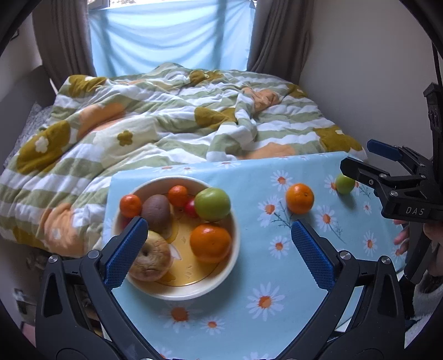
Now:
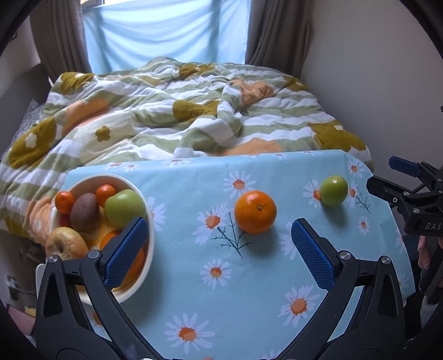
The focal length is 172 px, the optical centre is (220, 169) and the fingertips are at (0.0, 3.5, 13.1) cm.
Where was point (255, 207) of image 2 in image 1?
[303, 194]
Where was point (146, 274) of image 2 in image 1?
[237, 254]
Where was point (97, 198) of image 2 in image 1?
[169, 199]
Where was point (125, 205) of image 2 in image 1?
[219, 200]
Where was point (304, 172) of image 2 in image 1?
[323, 169]
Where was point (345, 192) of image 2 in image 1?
[354, 183]
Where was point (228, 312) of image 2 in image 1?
[291, 276]
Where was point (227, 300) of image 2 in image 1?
[289, 267]
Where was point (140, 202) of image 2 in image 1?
[227, 197]
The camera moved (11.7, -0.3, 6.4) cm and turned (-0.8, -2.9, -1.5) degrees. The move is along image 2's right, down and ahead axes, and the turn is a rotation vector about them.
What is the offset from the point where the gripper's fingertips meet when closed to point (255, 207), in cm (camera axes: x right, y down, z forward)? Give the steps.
In image 1: (303, 194)
Lens distortion: too large to triangulate
Depth by eye ≈ 20.6 cm
Right of the camera ≈ 4.4 cm
Down from the camera ≈ 4.7 cm
From the fingertips = (right, down, depth) − fingertips = (4.4, 4.7, 20.6) − (0.0, 3.5, 13.1) = (4.4, 1.2, 7.5) cm
Would closing now pinch that exact spot? no
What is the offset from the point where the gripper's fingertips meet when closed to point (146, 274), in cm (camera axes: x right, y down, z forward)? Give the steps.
In image 1: (237, 254)
Lens distortion: too large to triangulate
Depth by eye ≈ 15.5 cm
Right of the camera ≈ -8.5 cm
Down from the camera ≈ 11.9 cm
From the fingertips = (right, down, depth) − fingertips = (-8.5, 11.9, 15.5) − (0.0, 3.5, 13.1) = (-8.5, 8.4, 2.4) cm
Would closing now pinch that exact spot? no
